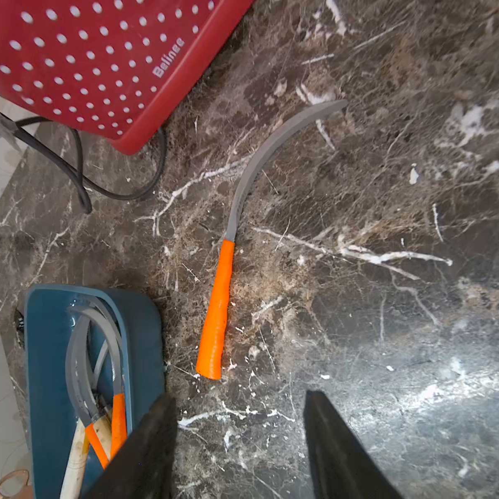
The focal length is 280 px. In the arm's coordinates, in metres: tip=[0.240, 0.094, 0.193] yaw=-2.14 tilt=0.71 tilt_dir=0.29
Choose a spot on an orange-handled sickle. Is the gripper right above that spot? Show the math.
Orange-handled sickle: pixel (212, 342)
Where the gripper would land: (354, 306)
Error right in the picture ≈ -0.142 m
Error up in the picture ≈ -0.051 m
Picture right, in the arm's axes = (cos(yaw), sin(yaw)) = (cos(-2.14), sin(-2.14)) = (-0.539, -0.842)
Picture up, in the arm's axes = (-sin(yaw), cos(yaw)) = (0.842, -0.539)
Move = error right × picture right + error up × picture up = -0.142 × (-0.539, -0.842) + (-0.051) × (0.842, -0.539) = (0.034, 0.147) m
New position = tip + move = (0.240, 0.094) + (0.034, 0.147) = (0.274, 0.241) m
Distance to move = √(0.034² + 0.147²) = 0.151 m
Lined up (within 0.02 m)? 0.151 ≥ 0.02, so no
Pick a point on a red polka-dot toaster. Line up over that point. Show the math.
Red polka-dot toaster: pixel (98, 65)
Where the gripper would land: (354, 306)
Error right in the picture ≈ -0.204 m
Error up in the picture ≈ 0.203 m
Picture right, in the arm's axes = (cos(yaw), sin(yaw)) = (cos(-2.14), sin(-2.14)) = (-0.539, -0.842)
Picture up, in the arm's axes = (-sin(yaw), cos(yaw)) = (0.842, -0.539)
Move = error right × picture right + error up × picture up = -0.204 × (-0.539, -0.842) + 0.203 × (0.842, -0.539) = (0.281, 0.062) m
New position = tip + move = (0.240, 0.094) + (0.281, 0.062) = (0.521, 0.156) m
Distance to move = √(0.281² + 0.062²) = 0.288 m
Lined up already (within 0.02 m)? 0.288 ≥ 0.02, so no
